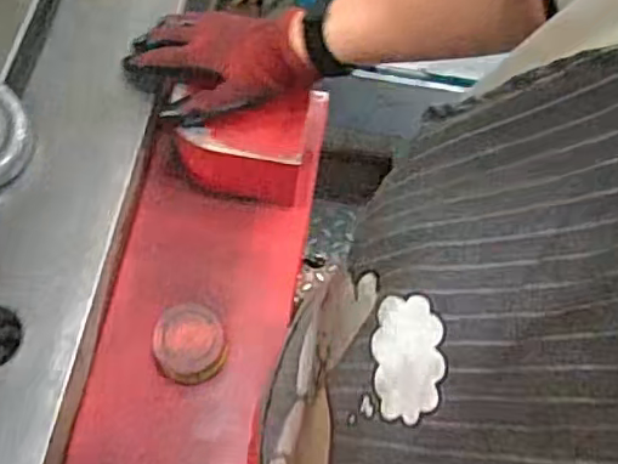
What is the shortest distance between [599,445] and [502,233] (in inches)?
2.95

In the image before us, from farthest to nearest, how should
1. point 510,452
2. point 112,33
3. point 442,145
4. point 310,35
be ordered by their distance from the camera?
point 112,33 > point 310,35 > point 442,145 > point 510,452

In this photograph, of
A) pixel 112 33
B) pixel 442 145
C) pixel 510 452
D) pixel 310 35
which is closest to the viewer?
pixel 510 452

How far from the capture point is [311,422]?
301 millimetres

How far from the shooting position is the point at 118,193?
0.577 metres

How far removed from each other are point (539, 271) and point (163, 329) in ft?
1.226

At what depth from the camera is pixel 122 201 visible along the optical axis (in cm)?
57.2

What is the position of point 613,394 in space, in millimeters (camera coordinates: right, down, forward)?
(83, 44, 210)

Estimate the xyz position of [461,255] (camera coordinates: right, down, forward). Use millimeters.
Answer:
(53, 8, 259)

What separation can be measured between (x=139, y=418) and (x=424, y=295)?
1.207 feet

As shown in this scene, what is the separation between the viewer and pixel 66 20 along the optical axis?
0.650 m

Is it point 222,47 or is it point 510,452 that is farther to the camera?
point 222,47

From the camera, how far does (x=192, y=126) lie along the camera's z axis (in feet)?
1.896

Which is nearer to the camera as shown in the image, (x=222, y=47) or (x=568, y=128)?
(x=568, y=128)

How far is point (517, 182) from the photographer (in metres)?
0.252

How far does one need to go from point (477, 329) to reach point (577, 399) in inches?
1.63

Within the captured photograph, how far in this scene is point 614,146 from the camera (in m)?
0.231

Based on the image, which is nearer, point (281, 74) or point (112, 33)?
point (281, 74)

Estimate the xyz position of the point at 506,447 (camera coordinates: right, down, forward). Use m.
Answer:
(0.059, 0.065, 0.229)

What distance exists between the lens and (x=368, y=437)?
26.2 cm

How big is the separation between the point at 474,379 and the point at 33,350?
382 millimetres

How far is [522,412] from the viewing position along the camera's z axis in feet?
0.756

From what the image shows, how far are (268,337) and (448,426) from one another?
1.205 ft
